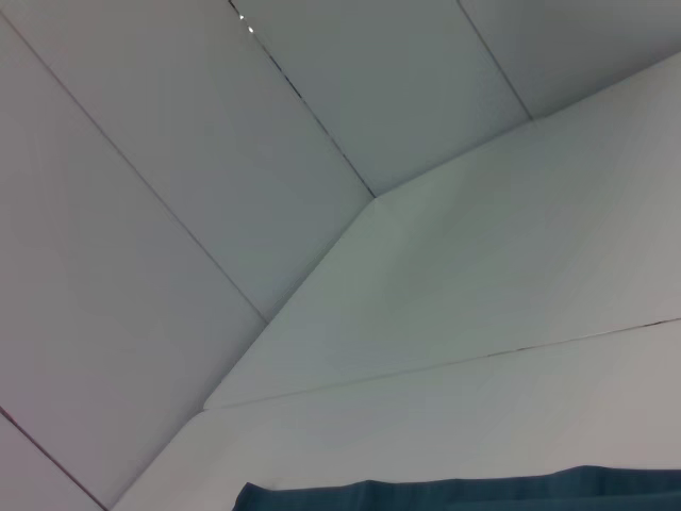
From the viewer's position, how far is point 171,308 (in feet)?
3.469

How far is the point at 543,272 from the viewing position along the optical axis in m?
0.643

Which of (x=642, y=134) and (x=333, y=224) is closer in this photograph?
(x=642, y=134)

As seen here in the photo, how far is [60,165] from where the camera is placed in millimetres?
987

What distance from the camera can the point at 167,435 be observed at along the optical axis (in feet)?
3.323

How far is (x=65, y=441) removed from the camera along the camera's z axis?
3.029 feet

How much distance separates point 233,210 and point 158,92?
0.234 metres

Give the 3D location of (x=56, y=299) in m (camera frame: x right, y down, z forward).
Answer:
(-0.424, 0.060, 0.953)

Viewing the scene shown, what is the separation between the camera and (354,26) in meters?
1.099

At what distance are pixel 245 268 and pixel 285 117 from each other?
316mm

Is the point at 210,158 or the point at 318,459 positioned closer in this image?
the point at 318,459

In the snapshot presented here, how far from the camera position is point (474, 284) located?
72.2 cm

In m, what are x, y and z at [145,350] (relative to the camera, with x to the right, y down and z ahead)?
(-0.316, 0.144, 1.018)

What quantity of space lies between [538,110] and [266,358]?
0.585 m

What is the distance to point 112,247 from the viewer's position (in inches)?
39.97

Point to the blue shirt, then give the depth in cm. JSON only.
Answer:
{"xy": [478, 492], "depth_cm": 44.3}

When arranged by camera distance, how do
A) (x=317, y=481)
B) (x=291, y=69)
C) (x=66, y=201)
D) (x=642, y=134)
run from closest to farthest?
(x=317, y=481)
(x=642, y=134)
(x=66, y=201)
(x=291, y=69)

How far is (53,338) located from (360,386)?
50.1 cm
